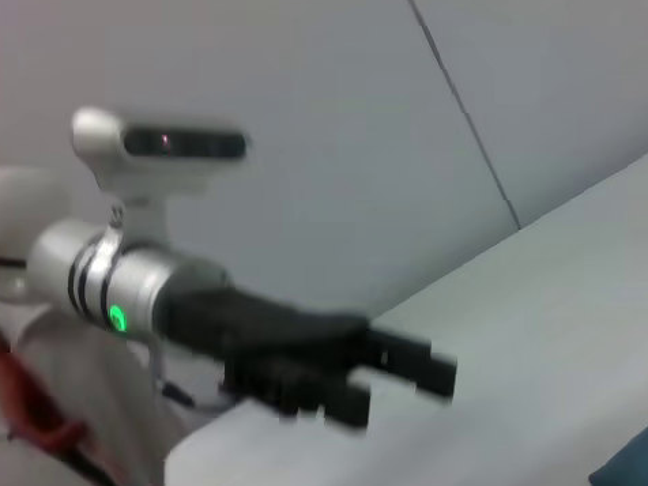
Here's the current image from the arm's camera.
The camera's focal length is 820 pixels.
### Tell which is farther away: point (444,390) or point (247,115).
point (247,115)

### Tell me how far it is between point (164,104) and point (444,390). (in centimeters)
46.5

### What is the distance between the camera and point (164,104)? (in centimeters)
78.9

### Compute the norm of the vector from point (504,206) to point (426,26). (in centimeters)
20.0

